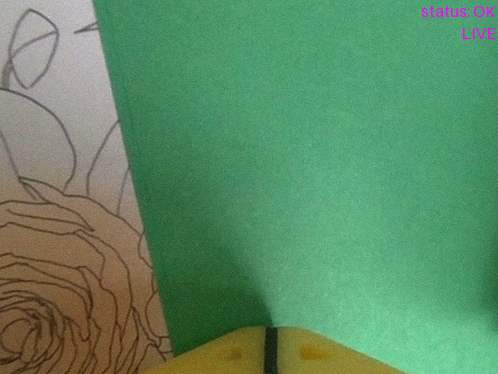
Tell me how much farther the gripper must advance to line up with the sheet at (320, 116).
2 centimetres
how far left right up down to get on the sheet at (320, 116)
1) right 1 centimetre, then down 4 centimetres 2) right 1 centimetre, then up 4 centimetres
2
